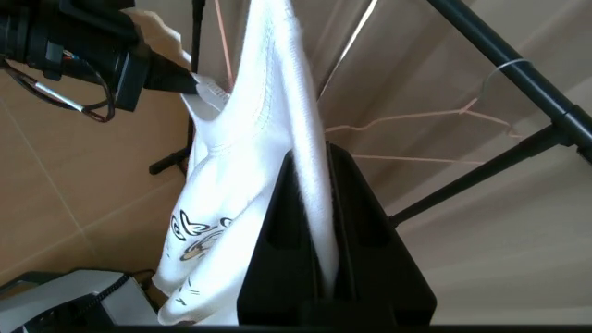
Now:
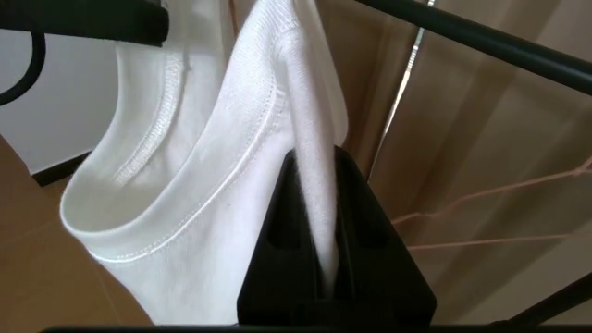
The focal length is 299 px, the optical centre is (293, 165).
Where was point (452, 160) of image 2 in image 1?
[390, 92]
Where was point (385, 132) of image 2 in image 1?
[340, 55]
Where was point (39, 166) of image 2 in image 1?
out of view
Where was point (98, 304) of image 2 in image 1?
[36, 180]
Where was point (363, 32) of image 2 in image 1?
out of view
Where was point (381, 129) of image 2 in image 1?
[337, 51]
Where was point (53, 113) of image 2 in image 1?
out of view
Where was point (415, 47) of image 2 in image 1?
out of view
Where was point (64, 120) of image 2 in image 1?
out of view
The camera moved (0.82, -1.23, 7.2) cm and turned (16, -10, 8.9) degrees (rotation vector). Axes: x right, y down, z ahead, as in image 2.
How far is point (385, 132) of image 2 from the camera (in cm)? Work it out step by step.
In image 1: (340, 55)
Lens distortion: small
Without the rotation = (340, 55) rotated by (-16, 10, -8.9) degrees = (380, 131)
Disparity in x = 380 − 385 = -5 px, too small to triangulate
Depth ≈ 72.6 cm
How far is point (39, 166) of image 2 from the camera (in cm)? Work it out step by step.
In image 1: out of view, so can't triangulate
Depth ≈ 133.2 cm
